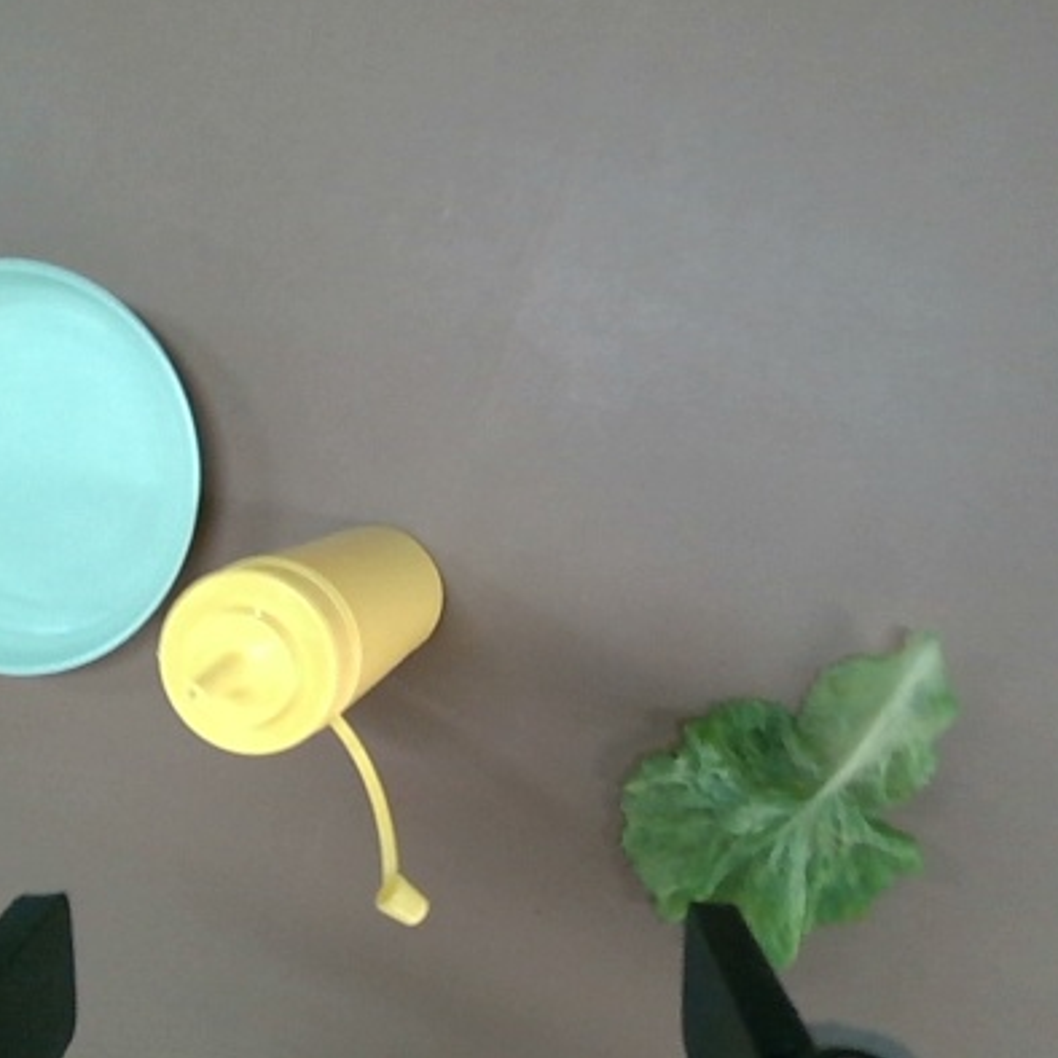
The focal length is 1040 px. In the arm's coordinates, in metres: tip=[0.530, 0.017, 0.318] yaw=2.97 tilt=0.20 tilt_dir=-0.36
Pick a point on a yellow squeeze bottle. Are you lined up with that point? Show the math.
Yellow squeeze bottle: at (275, 640)
Where the gripper would land: (564, 623)
Offset right in the picture ≈ -0.070 m
Offset up in the picture ≈ 0.022 m
Picture right, in the arm's axes = (cos(yaw), sin(yaw)) = (cos(2.97), sin(2.97)) = (-0.985, 0.171)
Picture up, in the arm's axes = (-sin(yaw), cos(yaw)) = (-0.171, -0.985)
Move = offset right · picture right + offset up · picture up = -0.070 · (-0.985, 0.171) + 0.022 · (-0.171, -0.985) = (0.065, -0.034) m
Goal = tip + move = (0.530, 0.017) + (0.065, -0.034) = (0.595, -0.017) m
Length of the move = √(0.065² + (-0.034)²) = 0.073 m
Lined up (within 0.02 m)? 0.073 ≥ 0.02, so no
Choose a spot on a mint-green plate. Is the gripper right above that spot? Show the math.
Mint-green plate: at (12, 425)
Where the gripper would land: (564, 623)
Offset right in the picture ≈ -0.273 m
Offset up in the picture ≈ 0.096 m
Picture right, in the arm's axes = (cos(yaw), sin(yaw)) = (cos(2.97), sin(2.97)) = (-0.985, 0.171)
Picture up, in the arm's axes = (-sin(yaw), cos(yaw)) = (-0.171, -0.985)
Move = offset right · picture right + offset up · picture up = -0.273 · (-0.985, 0.171) + 0.096 · (-0.171, -0.985) = (0.252, -0.141) m
Goal = tip + move = (0.530, 0.017) + (0.252, -0.141) = (0.782, -0.124) m
Length of the move = √(0.252² + (-0.141)²) = 0.289 m
Lined up (within 0.02 m)? 0.289 ≥ 0.02, so no
